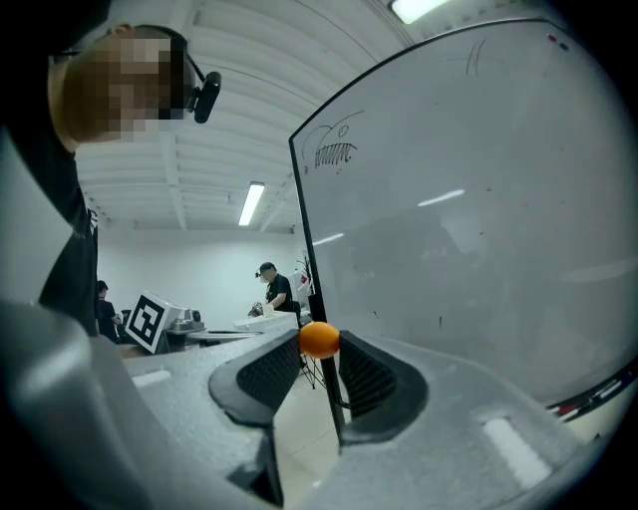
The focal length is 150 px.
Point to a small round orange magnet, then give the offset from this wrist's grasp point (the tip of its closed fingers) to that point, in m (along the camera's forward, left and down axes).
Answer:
[319,340], offset (-0.008, -0.007, 0.005)

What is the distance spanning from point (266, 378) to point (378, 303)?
9.93 inches

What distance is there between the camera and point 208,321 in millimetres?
2349

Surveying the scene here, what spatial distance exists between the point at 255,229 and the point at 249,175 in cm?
163.1

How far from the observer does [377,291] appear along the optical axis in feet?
0.90

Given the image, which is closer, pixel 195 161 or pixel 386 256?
pixel 386 256

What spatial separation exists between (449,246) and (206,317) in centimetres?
338.0

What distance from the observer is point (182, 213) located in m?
2.13

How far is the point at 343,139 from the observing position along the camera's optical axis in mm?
324

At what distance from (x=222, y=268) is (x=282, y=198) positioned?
185.6cm

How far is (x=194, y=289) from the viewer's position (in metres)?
2.36

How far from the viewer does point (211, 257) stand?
8.874 feet

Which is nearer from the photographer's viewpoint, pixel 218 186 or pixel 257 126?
pixel 257 126

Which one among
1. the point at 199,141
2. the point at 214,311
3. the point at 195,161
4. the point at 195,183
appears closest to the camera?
the point at 199,141

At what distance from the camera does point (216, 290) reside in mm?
2594

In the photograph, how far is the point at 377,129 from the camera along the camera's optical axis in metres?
0.26

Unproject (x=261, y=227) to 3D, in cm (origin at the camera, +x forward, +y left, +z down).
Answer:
(334.2, 135.1, -68.9)

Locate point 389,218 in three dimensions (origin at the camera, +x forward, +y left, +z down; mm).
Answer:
(260, -128, -71)
